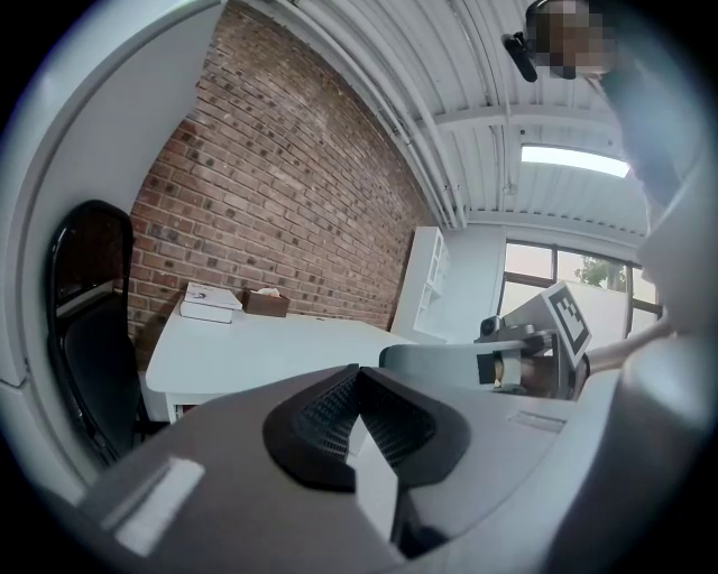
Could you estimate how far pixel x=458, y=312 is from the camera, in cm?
255.3
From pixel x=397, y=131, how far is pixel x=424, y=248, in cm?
131.7
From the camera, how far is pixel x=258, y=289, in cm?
81.1
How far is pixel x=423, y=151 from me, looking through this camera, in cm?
145.8
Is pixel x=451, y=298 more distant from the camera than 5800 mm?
Nope
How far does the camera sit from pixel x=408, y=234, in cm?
198.4
